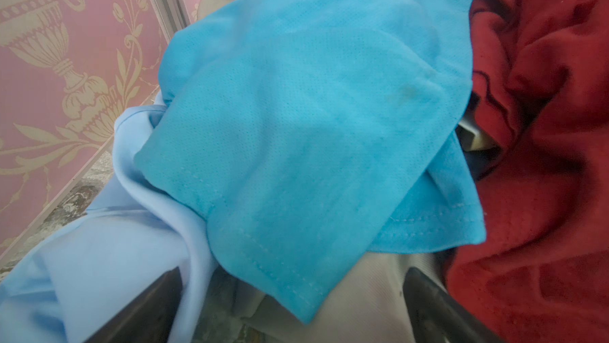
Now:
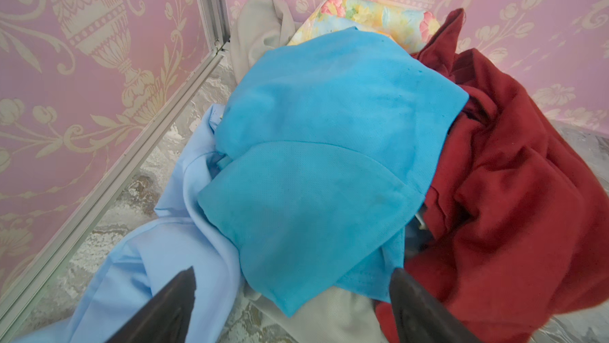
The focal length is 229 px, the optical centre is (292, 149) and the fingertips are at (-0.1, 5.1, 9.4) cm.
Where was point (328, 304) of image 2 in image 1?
[367, 284]
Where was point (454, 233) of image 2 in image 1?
[530, 130]
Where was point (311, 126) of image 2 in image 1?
[285, 17]
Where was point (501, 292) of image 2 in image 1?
out of view
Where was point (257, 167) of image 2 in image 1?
[215, 86]
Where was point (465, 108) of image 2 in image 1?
[478, 0]
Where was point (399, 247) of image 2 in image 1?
[459, 161]
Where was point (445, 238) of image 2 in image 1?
[515, 144]
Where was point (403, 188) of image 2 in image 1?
[437, 76]
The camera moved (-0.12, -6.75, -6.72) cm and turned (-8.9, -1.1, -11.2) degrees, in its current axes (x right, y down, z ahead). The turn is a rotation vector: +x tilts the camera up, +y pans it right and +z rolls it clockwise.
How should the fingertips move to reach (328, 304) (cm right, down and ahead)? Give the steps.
Same point in image 1: (367, 284)
Lens distortion: small, but non-square pixels can throw off triangulation
Depth by eye ≈ 18.9 cm
Right of the camera ≈ 3.0 cm
Down from the camera ≈ 11.9 cm
From the fingertips = (right, down, depth) - fingertips = (3.0, 11.9, 18.9) - (-0.1, 5.1, 9.4) = (3.1, 6.8, 9.5) cm
Between the fingers? no
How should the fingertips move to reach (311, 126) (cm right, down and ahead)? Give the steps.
Same point in image 1: (285, 17)
Lens distortion: small
Without the rotation = (285, 17) rotated by (8.9, 1.1, 11.2) degrees = (321, -34)
Disparity in y = -34 - 126 = -160 px
Pixels from centre = -34 - 149 = -183 px
Depth = (focal length * move down - pixels from centre * move ahead) / disparity = (229 * (-6.75) - (-183) * (-6.72)) / (-160) = (-1545.75 - 1229.76) / (-160) = -2775.51 / (-160) = 17.3 cm
Right of the camera ≈ 1.5 cm
Down from the camera ≈ -1.6 cm
From the fingertips = (right, down, depth) - fingertips = (1.5, -1.6, 17.3) - (-0.1, 5.1, 9.4) = (1.6, -6.7, 7.9) cm
Between the fingers? no
